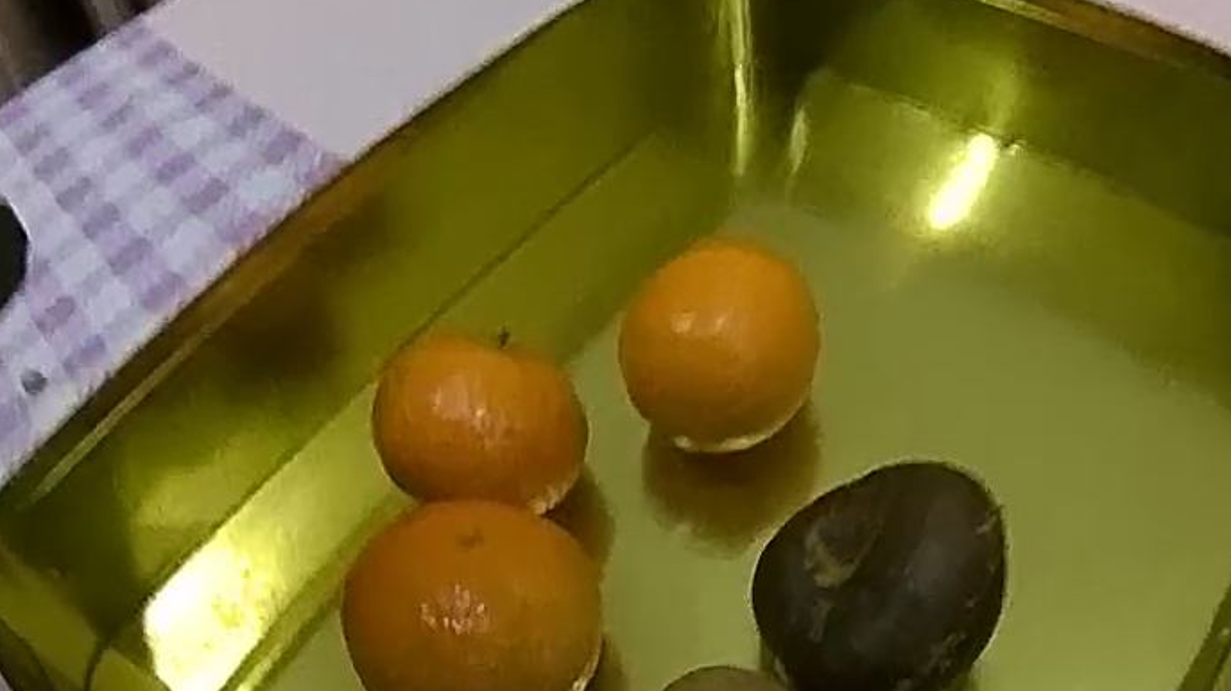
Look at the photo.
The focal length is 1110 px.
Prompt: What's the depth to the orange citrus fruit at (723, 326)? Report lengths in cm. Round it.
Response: ~19 centimeters

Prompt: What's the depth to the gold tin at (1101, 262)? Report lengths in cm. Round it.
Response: ~23 centimeters

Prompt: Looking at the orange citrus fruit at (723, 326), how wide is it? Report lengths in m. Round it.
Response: ~0.04 meters

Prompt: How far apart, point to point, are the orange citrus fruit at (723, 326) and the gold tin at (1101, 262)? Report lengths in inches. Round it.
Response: ~4 inches

